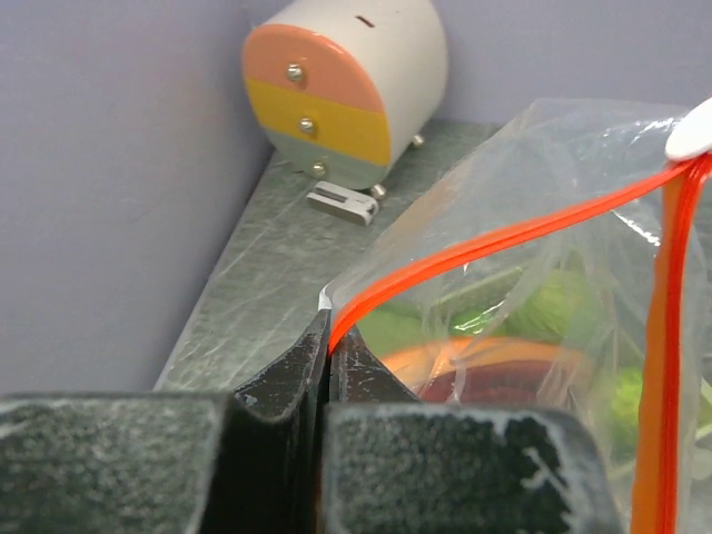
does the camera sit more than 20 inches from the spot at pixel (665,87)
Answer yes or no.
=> yes
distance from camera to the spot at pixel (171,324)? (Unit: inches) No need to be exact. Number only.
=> 23
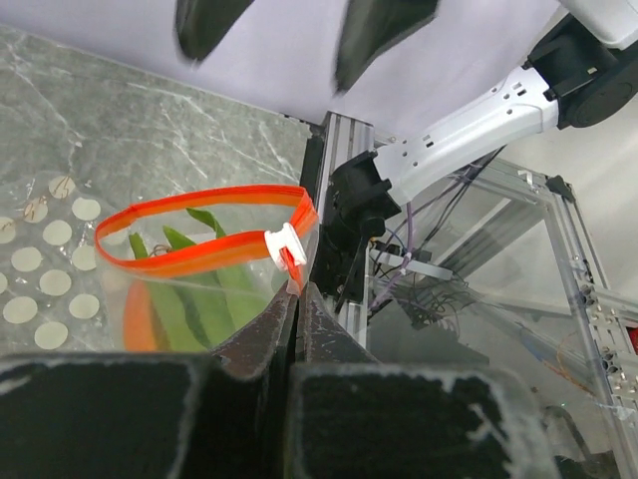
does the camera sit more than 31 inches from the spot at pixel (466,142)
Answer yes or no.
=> no
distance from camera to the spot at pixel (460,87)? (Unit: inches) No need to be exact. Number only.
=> 27
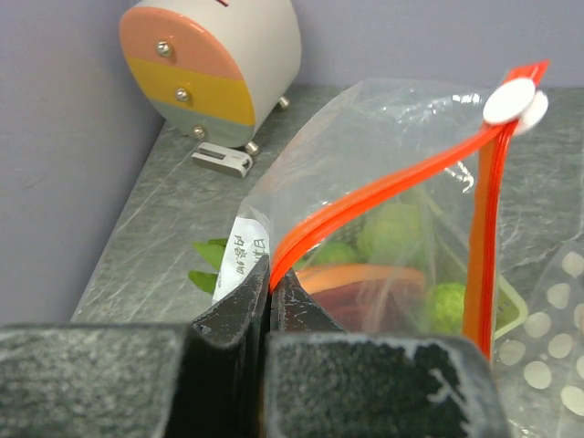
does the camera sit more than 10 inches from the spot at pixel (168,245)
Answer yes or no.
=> yes
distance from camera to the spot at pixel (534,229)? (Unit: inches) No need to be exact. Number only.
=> 20
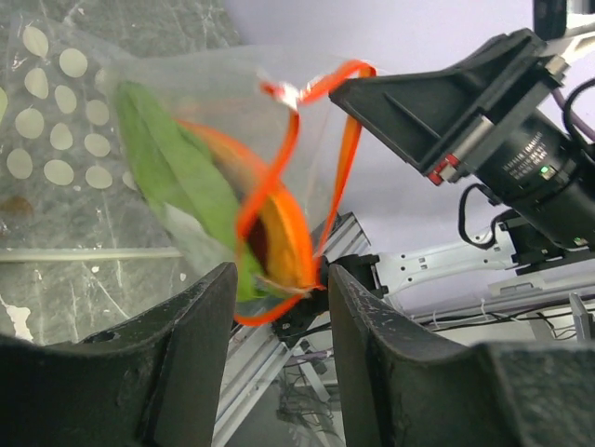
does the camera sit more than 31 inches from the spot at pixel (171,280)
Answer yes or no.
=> no
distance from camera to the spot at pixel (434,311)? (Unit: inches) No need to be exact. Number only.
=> 33
